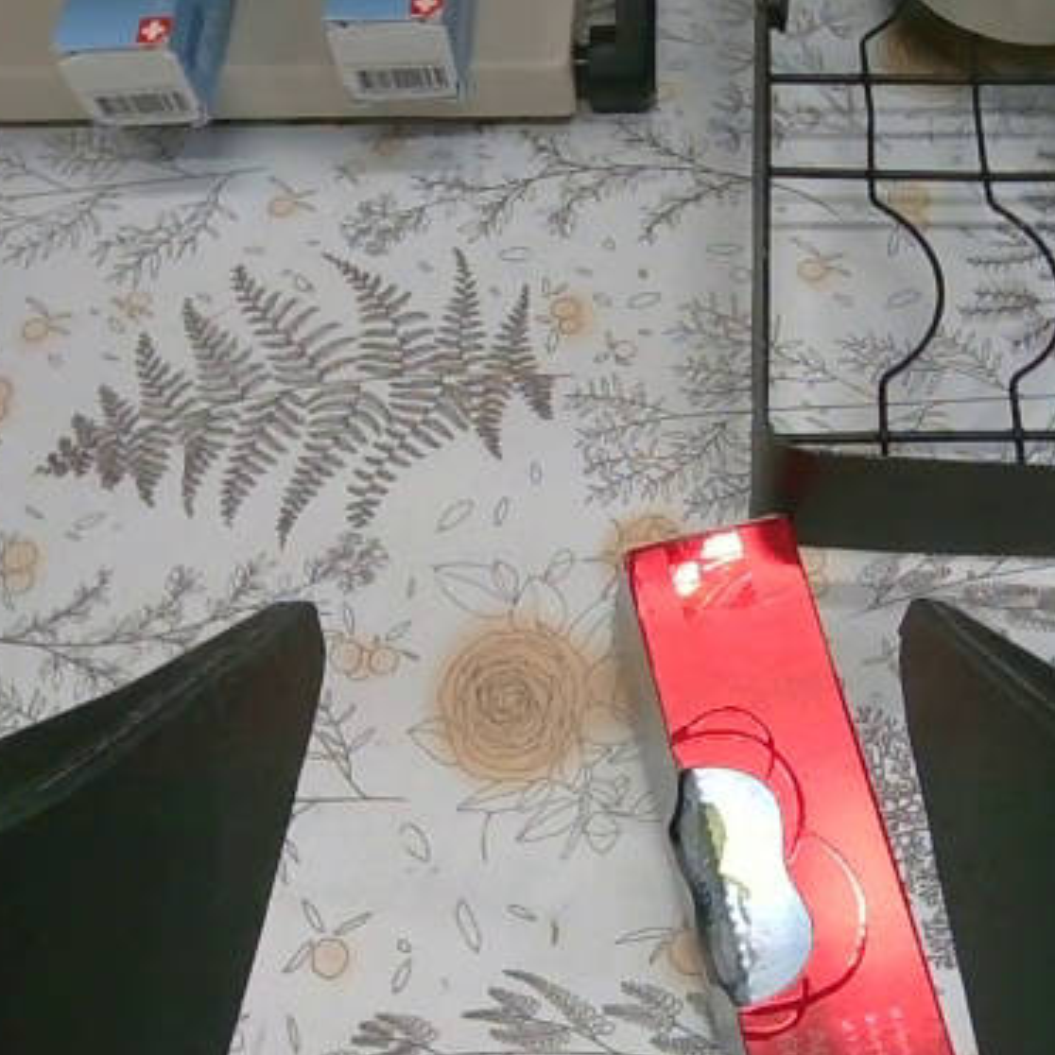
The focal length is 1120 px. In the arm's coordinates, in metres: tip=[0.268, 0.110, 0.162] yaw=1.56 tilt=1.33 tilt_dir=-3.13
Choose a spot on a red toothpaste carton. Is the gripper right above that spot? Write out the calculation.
Red toothpaste carton: pixel (815, 957)
Spot straight below the gripper: (652, 822)
Offset right in the image ~ 0.034 m
Offset up in the image ~ -0.035 m
Image right, in the arm's axes = (cos(yaw), sin(yaw)) = (cos(1.56), sin(1.56)) = (0.011, 1.000)
Image up, in the arm's axes = (-sin(yaw), cos(yaw)) = (-1.000, 0.011)
Move = offset right * image right + offset up * image up = 0.034 * (0.011, 1.000) + (-0.035) * (-1.000, 0.011) = (0.035, 0.034) m
New position = tip + move = (0.268, 0.110) + (0.035, 0.034) = (0.303, 0.144) m
Length of the move = sqrt(0.035**2 + 0.034**2) = 0.049 m
Lined up (within 0.02 m)? 0.049 >= 0.02, so no
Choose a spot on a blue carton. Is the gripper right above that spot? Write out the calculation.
Blue carton: pixel (146, 18)
Spot straight below the gripper: (652, 822)
Offset right in the image ~ -0.144 m
Offset up in the image ~ 0.217 m
Image right, in the arm's axes = (cos(yaw), sin(yaw)) = (cos(1.56), sin(1.56)) = (0.011, 1.000)
Image up, in the arm's axes = (-sin(yaw), cos(yaw)) = (-1.000, 0.011)
Move = offset right * image right + offset up * image up = -0.144 * (0.011, 1.000) + 0.217 * (-1.000, 0.011) = (-0.219, -0.142) m
New position = tip + move = (0.268, 0.110) + (-0.219, -0.142) = (0.049, -0.032) m
Length of the move = sqrt((-0.219)**2 + (-0.142)**2) = 0.261 m
Lined up (within 0.02 m)? 0.261 >= 0.02, so no
